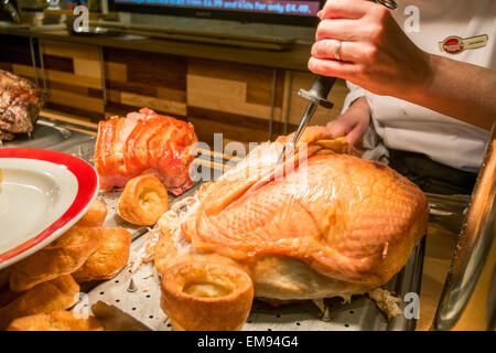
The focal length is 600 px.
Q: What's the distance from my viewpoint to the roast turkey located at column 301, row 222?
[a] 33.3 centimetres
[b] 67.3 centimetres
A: [b]
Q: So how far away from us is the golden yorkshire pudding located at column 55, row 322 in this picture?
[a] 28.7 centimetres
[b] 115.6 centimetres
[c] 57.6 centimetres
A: [c]
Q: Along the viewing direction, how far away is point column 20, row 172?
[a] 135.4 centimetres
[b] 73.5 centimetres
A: [b]
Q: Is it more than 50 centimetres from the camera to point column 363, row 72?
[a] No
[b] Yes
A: [b]
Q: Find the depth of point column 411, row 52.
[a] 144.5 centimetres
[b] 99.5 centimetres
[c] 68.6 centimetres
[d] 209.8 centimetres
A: [c]
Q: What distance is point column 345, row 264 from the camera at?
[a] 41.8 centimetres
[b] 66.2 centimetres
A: [b]
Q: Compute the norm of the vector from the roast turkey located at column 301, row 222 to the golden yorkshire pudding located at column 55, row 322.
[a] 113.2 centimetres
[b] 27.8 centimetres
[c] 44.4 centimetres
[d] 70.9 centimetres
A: [b]
